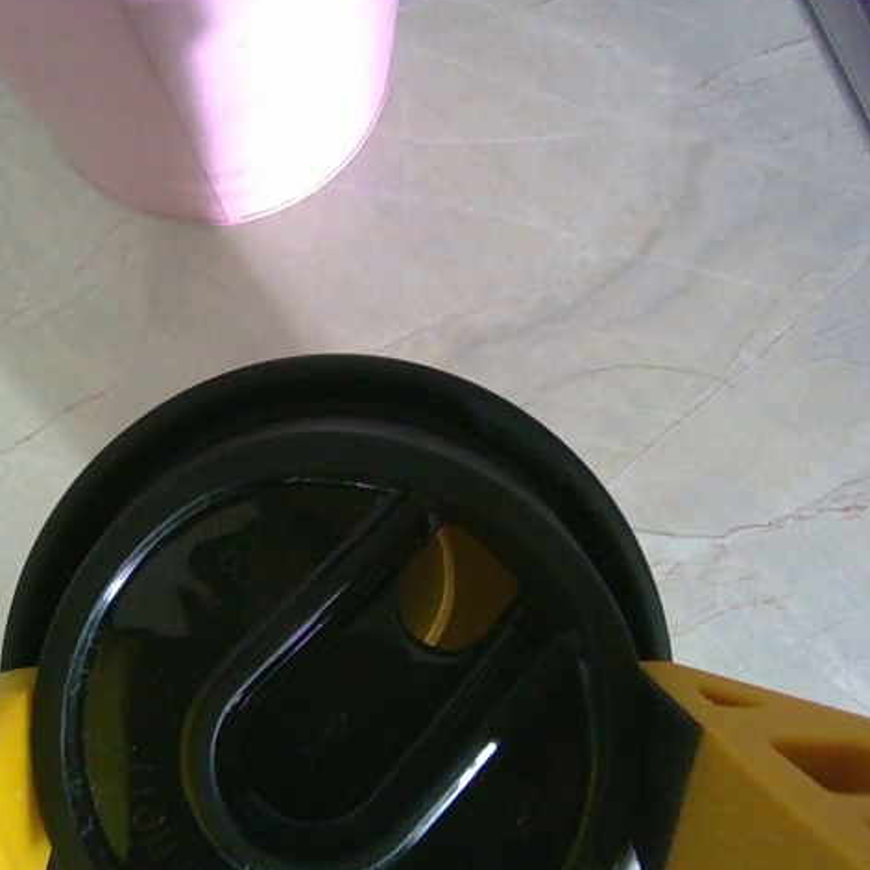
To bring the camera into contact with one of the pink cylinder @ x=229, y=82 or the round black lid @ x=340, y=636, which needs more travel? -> the pink cylinder
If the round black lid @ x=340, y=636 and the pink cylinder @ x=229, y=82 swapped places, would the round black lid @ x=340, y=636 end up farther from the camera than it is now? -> yes
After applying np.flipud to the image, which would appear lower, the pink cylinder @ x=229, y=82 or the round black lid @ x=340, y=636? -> the pink cylinder
